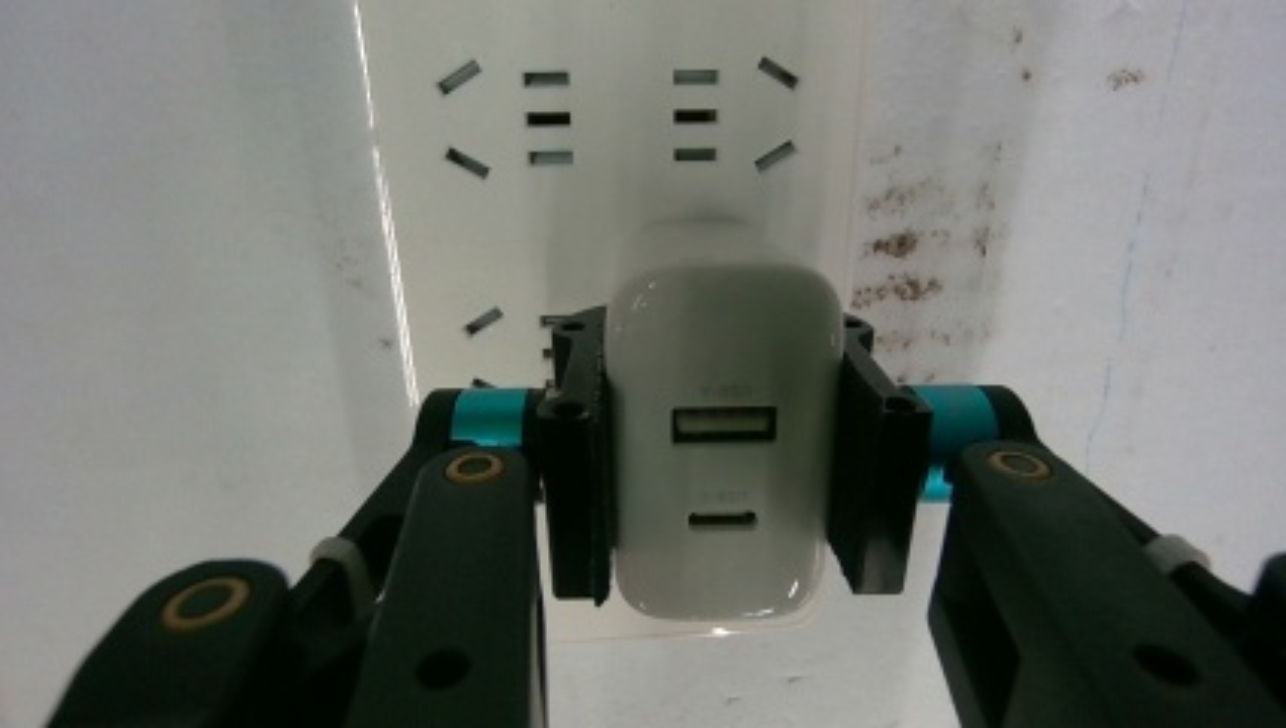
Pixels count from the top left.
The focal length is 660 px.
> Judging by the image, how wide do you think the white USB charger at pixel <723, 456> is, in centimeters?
3.0cm
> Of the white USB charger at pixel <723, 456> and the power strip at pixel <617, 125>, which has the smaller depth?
the white USB charger
